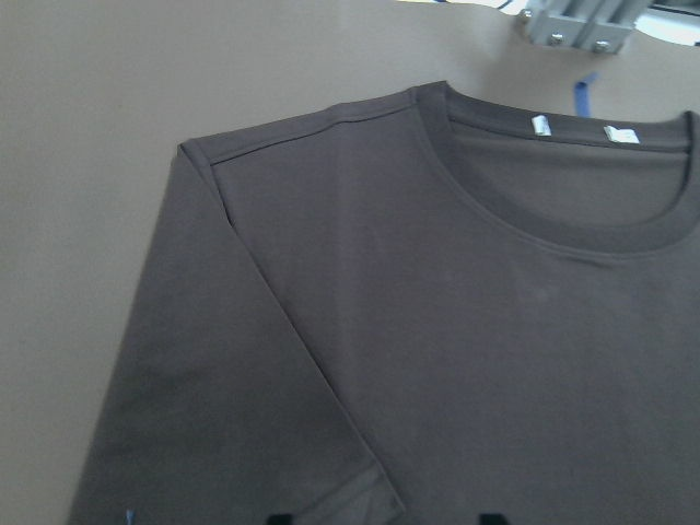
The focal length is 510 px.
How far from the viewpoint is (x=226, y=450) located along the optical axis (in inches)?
8.42

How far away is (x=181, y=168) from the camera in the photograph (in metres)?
0.268

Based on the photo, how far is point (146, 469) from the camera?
0.206 metres

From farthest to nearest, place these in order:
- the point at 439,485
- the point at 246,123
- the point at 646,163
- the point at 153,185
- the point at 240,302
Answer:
the point at 646,163 → the point at 246,123 → the point at 153,185 → the point at 240,302 → the point at 439,485

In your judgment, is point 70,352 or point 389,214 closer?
point 70,352

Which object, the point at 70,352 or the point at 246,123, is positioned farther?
the point at 246,123

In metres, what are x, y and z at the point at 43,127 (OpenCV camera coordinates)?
(-0.162, -0.073, 0.268)

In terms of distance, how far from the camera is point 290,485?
0.211m

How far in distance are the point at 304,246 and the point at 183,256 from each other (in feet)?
0.195

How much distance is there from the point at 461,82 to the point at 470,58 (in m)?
0.023

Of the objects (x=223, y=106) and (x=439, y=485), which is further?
(x=223, y=106)

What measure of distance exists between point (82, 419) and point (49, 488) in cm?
2.7

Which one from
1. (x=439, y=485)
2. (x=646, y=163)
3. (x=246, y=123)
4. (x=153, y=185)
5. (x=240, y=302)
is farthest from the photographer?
(x=646, y=163)

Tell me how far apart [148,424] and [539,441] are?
174 mm

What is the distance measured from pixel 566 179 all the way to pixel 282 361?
0.198m

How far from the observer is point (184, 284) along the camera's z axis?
9.52 inches

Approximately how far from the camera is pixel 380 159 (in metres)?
0.289

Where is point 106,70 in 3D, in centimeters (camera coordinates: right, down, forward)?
(-13.9, -11.1, 28.9)

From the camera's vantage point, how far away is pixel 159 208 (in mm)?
258

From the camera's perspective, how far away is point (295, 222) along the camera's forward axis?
10.41 inches

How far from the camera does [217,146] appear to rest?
0.909 ft

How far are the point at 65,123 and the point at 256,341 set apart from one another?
0.160 meters

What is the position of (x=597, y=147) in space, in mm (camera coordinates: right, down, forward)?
(154, -74, 316)
